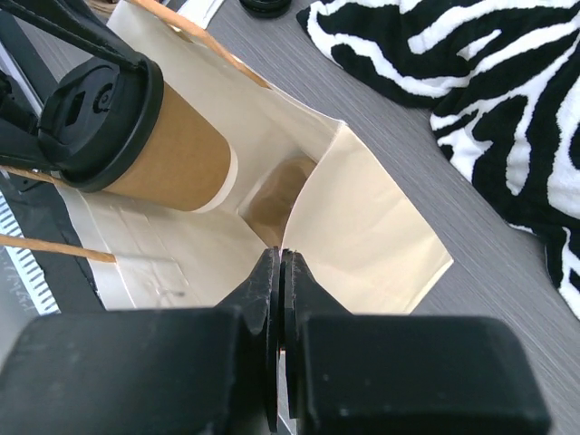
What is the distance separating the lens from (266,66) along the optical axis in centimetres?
54.7

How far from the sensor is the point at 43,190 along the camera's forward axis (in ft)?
1.59

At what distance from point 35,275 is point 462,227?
55.3 centimetres

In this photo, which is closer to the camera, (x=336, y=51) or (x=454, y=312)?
(x=454, y=312)

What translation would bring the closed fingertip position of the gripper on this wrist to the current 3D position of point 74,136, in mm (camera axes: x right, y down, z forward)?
(-117, -62, 44)

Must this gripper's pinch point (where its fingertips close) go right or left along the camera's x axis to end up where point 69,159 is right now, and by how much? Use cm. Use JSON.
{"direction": "left", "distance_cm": 11.6}

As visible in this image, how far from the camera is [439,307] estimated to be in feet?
1.41

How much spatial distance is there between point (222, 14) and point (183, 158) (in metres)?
0.47

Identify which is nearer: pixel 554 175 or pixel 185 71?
pixel 185 71

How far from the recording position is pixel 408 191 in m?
0.48

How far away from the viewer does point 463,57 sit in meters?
0.42

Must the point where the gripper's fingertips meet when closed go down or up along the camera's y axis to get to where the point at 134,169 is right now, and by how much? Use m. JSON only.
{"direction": "up", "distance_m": 0.044}

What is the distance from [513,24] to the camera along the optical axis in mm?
373

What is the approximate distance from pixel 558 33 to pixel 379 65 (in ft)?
0.69

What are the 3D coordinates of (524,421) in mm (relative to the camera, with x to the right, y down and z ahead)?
(19, 17, 29)

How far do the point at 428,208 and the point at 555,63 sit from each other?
0.20 meters

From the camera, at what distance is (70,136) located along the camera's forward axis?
7.74 inches

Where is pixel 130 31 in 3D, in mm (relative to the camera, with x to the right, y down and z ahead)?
(-115, -134, 252)

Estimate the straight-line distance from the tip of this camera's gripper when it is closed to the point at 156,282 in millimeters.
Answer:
92

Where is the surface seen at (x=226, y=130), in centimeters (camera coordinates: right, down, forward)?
(-4.9, -6.5, 26.6)

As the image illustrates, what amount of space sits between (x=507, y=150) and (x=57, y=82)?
65.2 centimetres

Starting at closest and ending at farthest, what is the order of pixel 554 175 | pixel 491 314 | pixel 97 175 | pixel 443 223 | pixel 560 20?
pixel 97 175 → pixel 560 20 → pixel 554 175 → pixel 491 314 → pixel 443 223

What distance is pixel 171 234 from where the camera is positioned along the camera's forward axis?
24.3cm

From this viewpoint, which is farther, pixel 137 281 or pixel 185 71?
pixel 185 71

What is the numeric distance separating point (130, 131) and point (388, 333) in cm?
18.8

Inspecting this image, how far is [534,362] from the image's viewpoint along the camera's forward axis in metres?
0.41

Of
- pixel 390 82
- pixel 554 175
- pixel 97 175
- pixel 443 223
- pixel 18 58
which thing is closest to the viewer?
pixel 97 175
